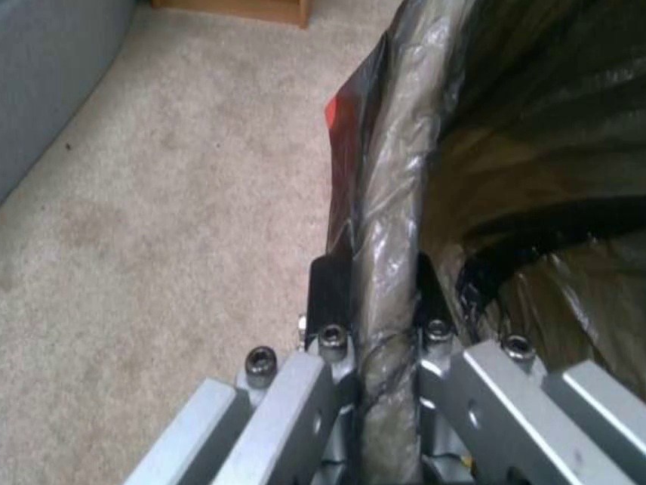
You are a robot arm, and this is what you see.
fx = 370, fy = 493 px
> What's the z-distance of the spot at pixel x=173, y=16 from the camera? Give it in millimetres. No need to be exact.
About 916 mm.
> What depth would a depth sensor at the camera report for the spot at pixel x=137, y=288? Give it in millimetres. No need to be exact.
Close to 501 mm.
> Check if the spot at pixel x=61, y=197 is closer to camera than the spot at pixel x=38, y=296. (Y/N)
N
